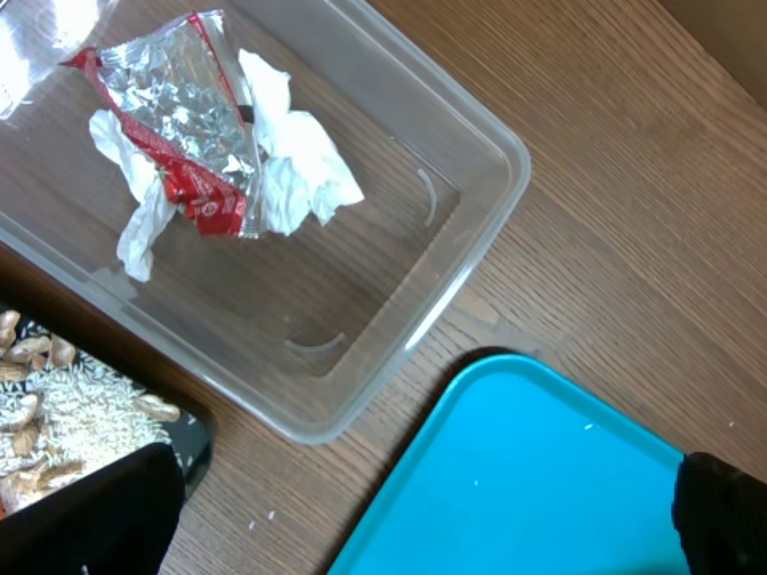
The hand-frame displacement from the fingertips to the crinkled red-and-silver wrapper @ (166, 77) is 13.8 centimetres left, 5.3 centimetres up and 22.1 centimetres forward.
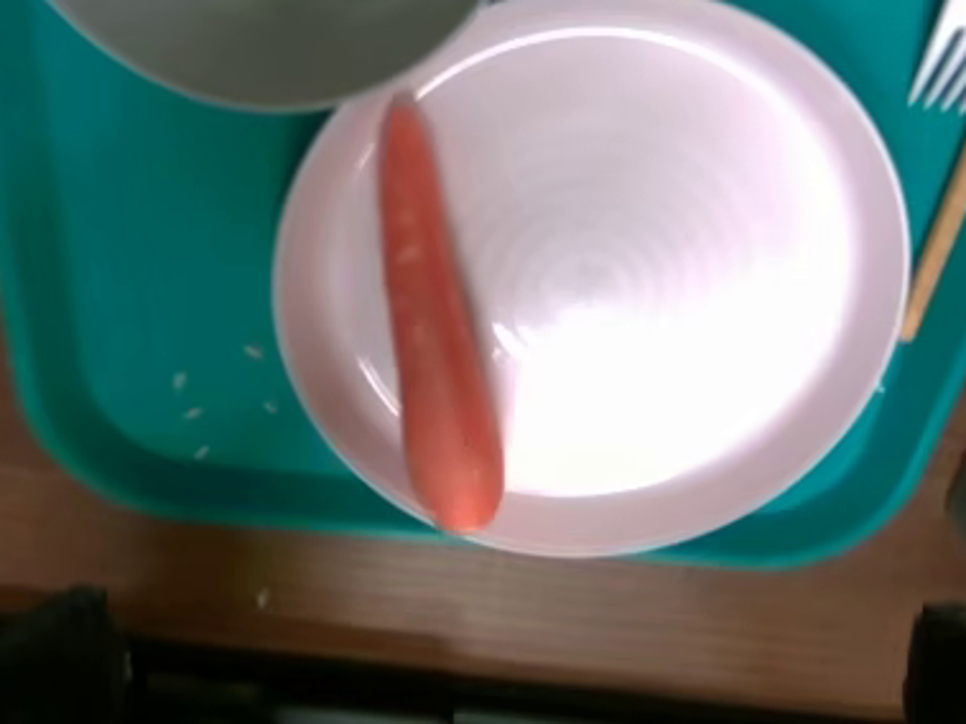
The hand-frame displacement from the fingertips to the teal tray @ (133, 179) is 11.5 centimetres left, 0.6 centimetres up and 17.2 centimetres forward.
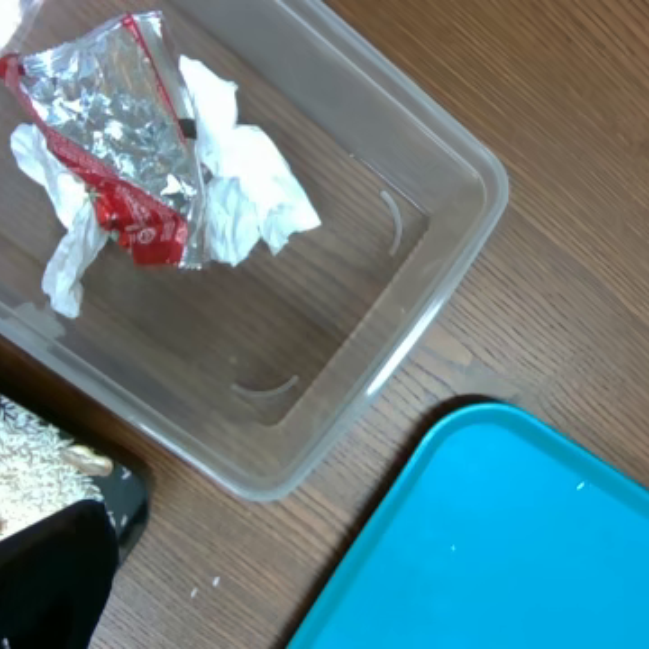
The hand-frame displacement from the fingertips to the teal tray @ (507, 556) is 7.0 centimetres right, 21.8 centimetres down and 19.4 centimetres forward.
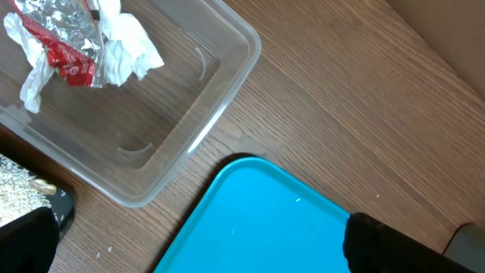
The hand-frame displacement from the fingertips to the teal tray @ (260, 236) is 7.0 centimetres right, 21.8 centimetres down and 19.4 centimetres forward.
